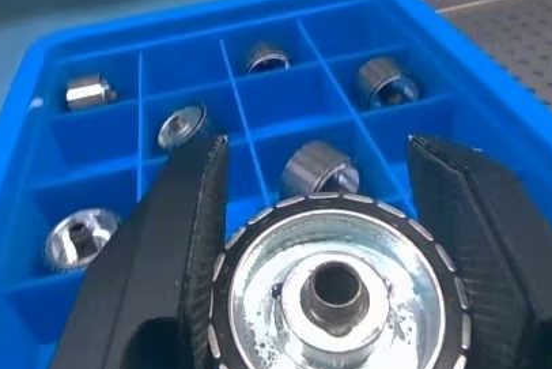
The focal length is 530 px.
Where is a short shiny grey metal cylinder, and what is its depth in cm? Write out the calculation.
Position in the image: (317, 169)
Edges: (282, 170), (354, 165)
Size in pixels = √((354 − 282)² + (170 − 165)²) = 72 px
Physical size ≈ 3.2 cm
Distance from the camera = focal length × physical size ÷ size in pixels = 530 × 3.2 ÷ 72 = 23.6 cm
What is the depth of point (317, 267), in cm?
7.4
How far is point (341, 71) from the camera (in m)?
0.307
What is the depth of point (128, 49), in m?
0.337
